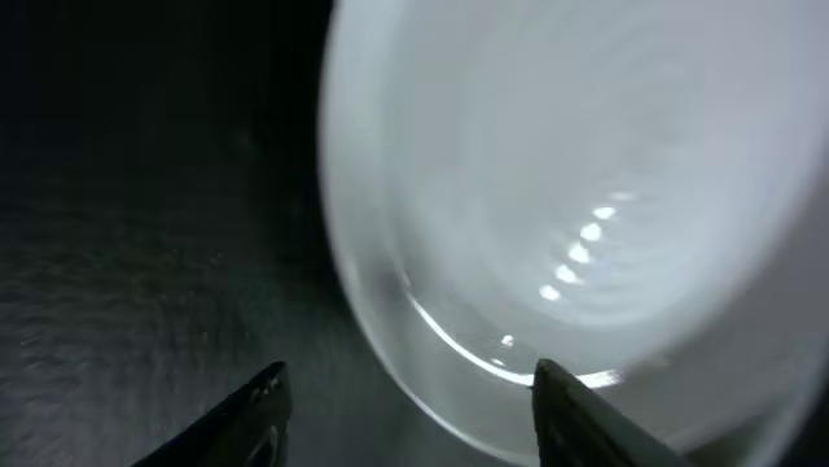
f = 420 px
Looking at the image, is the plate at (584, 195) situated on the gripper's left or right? right
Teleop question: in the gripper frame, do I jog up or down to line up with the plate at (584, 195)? up
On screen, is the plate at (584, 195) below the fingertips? no
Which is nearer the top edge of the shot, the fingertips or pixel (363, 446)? the fingertips
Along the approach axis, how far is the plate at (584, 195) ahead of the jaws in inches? 1.5
